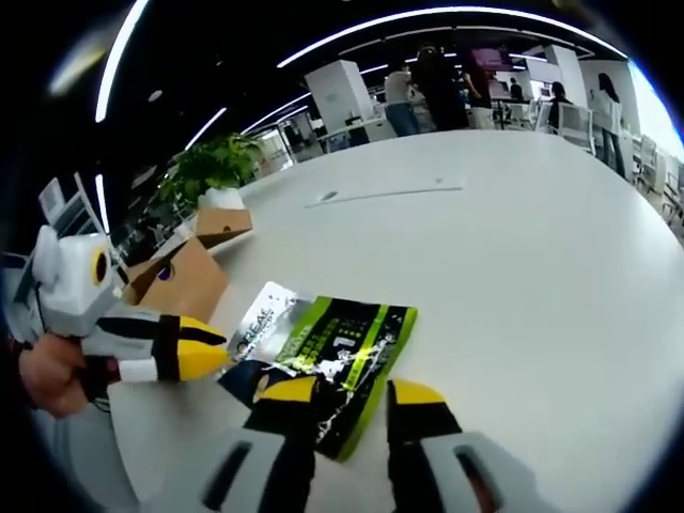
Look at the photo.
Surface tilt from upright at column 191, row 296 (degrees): 1 degree
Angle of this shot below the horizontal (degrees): 33 degrees
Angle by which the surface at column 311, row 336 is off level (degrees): 2 degrees
